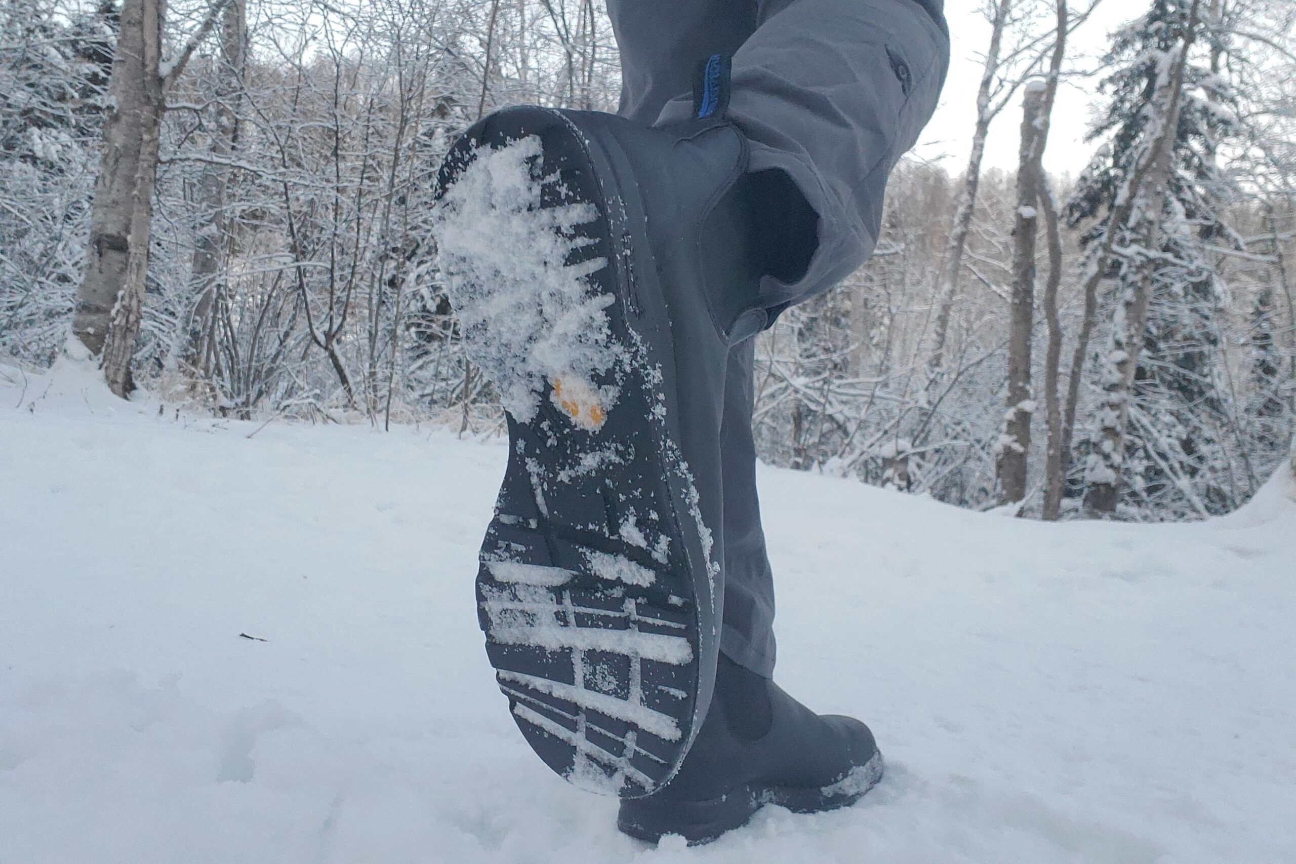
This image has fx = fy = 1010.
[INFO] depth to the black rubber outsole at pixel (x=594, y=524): 46.2 cm
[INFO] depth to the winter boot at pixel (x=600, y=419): 45.8 cm
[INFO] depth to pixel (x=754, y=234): 50.6 cm
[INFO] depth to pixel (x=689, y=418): 47.5 cm
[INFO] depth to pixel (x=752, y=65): 50.9 cm
